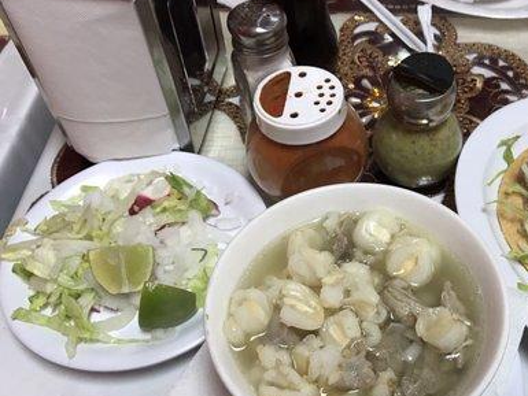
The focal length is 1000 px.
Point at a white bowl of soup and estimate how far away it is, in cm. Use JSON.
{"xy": [357, 318], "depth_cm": 51.5}
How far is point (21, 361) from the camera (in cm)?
58.2
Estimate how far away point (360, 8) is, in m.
0.771
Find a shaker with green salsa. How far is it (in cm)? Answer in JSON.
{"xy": [418, 122], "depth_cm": 60.8}
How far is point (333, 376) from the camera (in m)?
0.501
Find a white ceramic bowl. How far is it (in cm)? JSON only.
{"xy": [318, 208], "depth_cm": 54.7}
